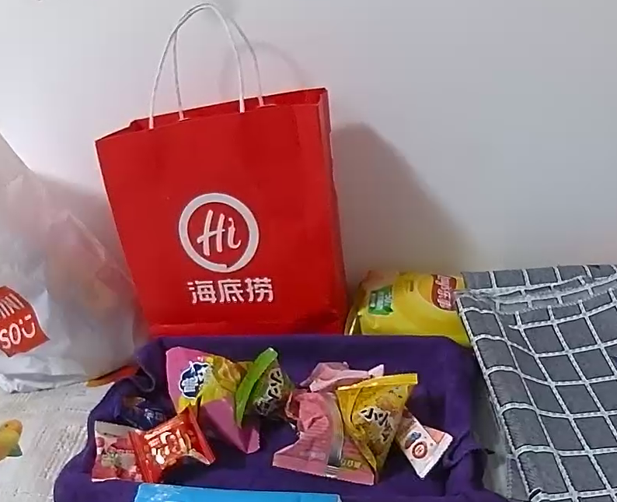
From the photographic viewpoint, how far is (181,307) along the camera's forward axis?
20.45 inches

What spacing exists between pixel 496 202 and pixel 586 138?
0.465 ft

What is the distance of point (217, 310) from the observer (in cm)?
51.3

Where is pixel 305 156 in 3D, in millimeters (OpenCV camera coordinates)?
(-4, -85, 423)

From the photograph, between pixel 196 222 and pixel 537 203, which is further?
pixel 537 203

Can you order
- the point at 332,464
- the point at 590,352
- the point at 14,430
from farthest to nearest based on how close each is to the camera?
1. the point at 14,430
2. the point at 590,352
3. the point at 332,464

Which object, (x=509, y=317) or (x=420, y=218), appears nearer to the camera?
(x=509, y=317)

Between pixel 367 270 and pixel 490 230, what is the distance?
162 mm

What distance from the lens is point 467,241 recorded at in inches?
22.53

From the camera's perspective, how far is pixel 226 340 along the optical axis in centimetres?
51.3

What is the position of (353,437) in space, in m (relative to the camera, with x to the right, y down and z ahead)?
(0.034, 0.142, 0.349)

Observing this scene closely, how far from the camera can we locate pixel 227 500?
287mm

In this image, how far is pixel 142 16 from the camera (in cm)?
50.2

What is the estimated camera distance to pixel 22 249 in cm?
44.6

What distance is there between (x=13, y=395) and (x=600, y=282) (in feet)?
2.423

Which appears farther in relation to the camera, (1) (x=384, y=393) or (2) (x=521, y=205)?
(2) (x=521, y=205)

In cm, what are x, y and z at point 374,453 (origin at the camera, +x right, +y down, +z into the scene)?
(4.9, 15.5, 34.5)

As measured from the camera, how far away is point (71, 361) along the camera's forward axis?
0.513 meters

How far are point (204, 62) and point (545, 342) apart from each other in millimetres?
485

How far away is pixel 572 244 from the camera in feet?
1.818

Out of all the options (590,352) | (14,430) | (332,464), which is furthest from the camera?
(14,430)

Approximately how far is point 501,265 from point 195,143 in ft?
1.295

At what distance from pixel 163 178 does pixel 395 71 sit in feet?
0.878
